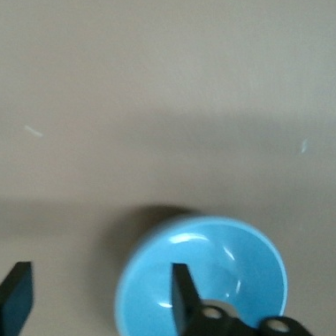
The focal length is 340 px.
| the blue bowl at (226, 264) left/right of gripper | Right |
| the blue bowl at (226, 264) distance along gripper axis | 13.6 cm |
